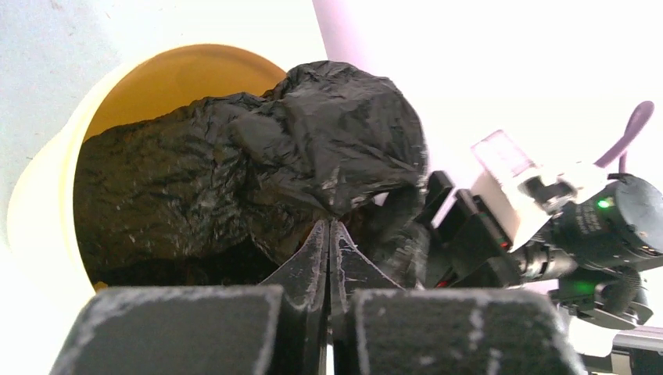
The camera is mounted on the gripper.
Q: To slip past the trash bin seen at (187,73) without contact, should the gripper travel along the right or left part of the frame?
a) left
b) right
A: b
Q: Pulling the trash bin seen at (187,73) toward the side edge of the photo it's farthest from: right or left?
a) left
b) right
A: b
